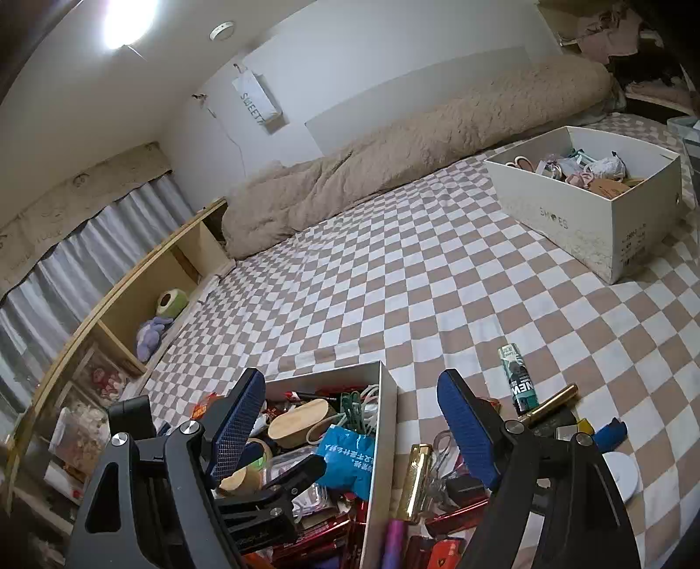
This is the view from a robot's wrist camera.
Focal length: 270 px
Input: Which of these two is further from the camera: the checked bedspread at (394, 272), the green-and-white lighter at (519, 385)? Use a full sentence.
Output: Depth comparison of the checked bedspread at (394, 272) and the green-and-white lighter at (519, 385): the farther is the checked bedspread.
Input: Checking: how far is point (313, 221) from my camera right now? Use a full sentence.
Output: The distance from the camera to point (313, 221) is 1021 millimeters.
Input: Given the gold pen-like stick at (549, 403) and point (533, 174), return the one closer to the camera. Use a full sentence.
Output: Comparing the gold pen-like stick at (549, 403) with point (533, 174), the nearer to the camera is the gold pen-like stick at (549, 403).
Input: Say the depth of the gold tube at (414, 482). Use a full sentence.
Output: The distance from the camera to the gold tube at (414, 482) is 197 millimeters.
